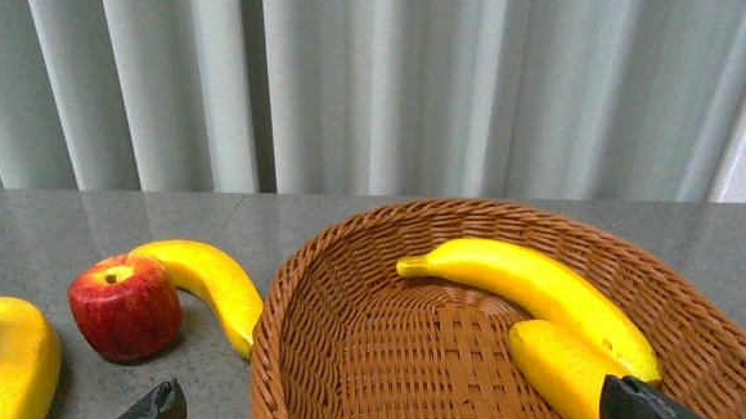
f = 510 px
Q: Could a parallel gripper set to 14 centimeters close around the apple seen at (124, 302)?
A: yes
